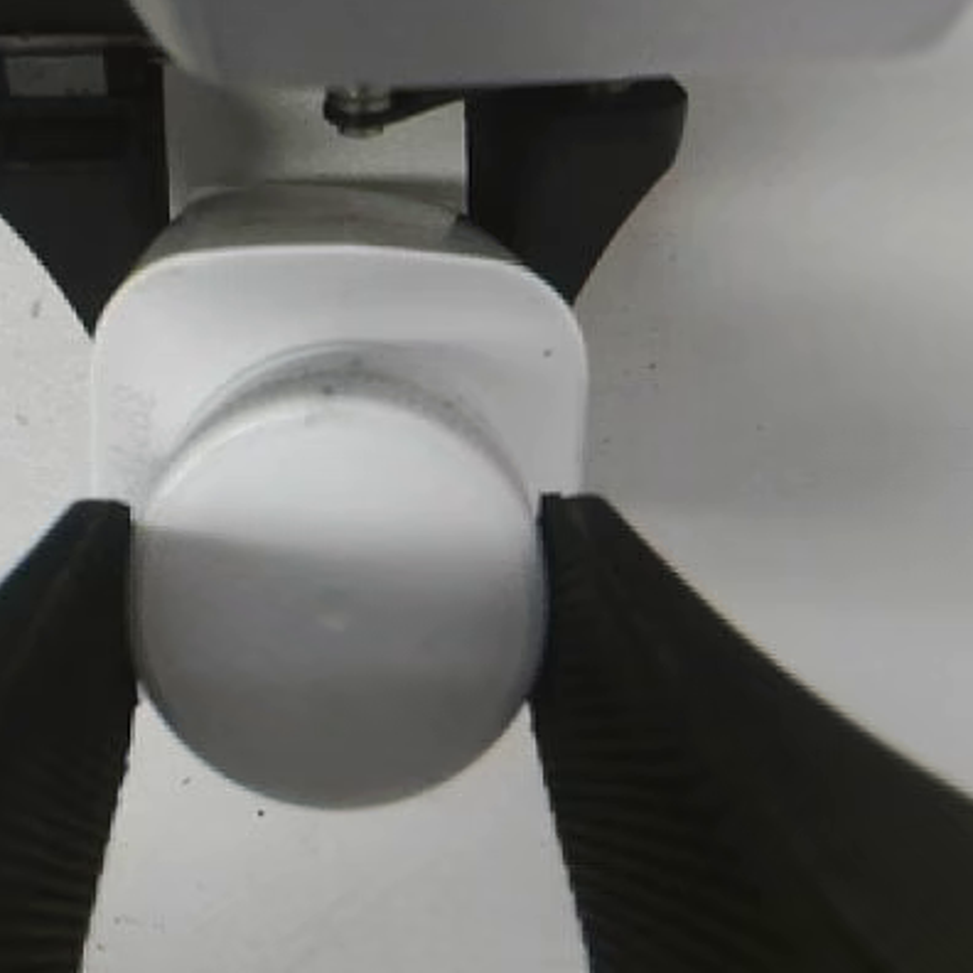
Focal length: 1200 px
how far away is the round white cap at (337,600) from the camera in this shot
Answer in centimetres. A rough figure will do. 11
